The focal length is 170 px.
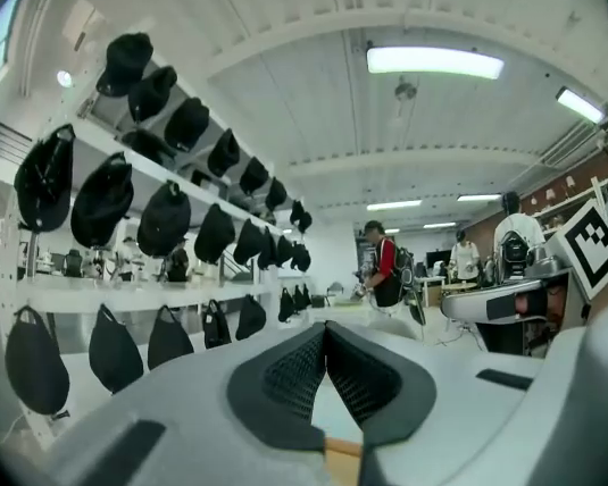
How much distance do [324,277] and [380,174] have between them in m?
3.26

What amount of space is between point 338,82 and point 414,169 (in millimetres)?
2172

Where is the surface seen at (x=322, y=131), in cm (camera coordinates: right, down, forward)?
(21.9, -146.2, 198.9)

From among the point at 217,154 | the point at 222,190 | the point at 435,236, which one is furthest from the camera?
the point at 435,236

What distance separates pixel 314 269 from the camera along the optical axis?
16.952 ft

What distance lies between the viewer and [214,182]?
0.86 metres

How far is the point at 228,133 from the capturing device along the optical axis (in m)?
0.75

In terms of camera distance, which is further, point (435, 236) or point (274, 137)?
point (435, 236)

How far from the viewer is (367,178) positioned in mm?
3080

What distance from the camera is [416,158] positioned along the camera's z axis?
213.3 cm

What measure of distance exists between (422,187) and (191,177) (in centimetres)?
418.9

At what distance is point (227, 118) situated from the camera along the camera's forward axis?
4.782ft

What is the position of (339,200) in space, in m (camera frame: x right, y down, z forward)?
(0.866, -1.058, 4.115)

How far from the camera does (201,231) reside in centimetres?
64.3

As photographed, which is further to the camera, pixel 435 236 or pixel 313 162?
pixel 435 236

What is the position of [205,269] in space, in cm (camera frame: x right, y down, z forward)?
(-215.3, 58.6, 349.2)

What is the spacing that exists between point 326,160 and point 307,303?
2.16m

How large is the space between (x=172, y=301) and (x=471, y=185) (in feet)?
17.07

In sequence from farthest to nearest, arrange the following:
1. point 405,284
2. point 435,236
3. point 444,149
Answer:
1. point 435,236
2. point 444,149
3. point 405,284

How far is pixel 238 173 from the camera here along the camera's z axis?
3.451 ft

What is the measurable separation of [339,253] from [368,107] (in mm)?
3966

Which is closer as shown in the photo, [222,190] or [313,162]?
[222,190]

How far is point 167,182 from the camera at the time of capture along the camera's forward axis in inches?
19.80
